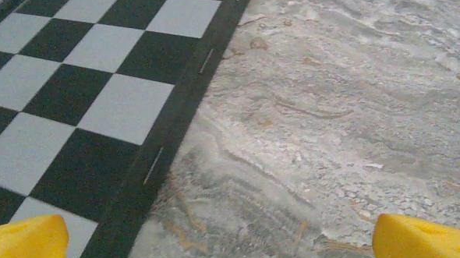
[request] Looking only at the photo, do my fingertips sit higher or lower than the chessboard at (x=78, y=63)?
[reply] Lower.
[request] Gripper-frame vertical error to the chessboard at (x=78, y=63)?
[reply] Up by 20 mm.
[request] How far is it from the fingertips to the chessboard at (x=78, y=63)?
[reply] 148 mm.
